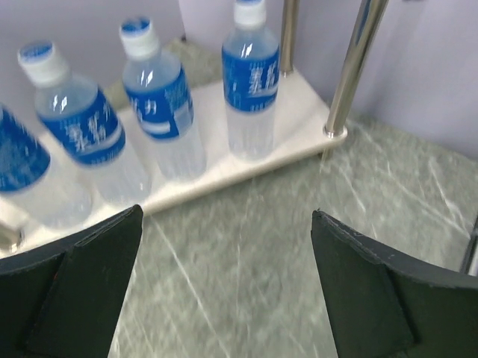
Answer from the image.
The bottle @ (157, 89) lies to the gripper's left.
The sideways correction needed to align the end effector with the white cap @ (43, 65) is 14.7 cm to the left.
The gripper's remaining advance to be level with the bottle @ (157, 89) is 15.4 cm.
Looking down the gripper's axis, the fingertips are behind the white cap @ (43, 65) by 13.0 cm.
